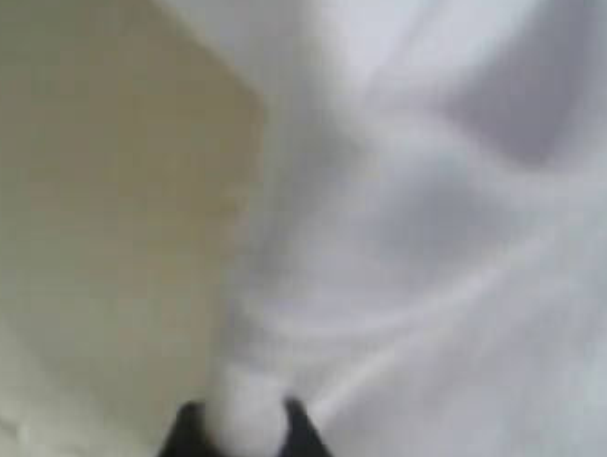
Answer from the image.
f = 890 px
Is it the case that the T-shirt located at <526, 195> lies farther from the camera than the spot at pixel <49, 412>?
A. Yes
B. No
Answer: B
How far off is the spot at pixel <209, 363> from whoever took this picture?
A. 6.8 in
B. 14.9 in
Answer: A
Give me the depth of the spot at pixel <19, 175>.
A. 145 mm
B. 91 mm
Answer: A
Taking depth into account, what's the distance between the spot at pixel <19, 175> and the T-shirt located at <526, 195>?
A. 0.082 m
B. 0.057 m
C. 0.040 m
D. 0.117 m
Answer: A
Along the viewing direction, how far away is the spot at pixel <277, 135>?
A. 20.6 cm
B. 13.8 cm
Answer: B
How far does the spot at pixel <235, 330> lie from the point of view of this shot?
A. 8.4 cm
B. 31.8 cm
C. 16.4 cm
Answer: C
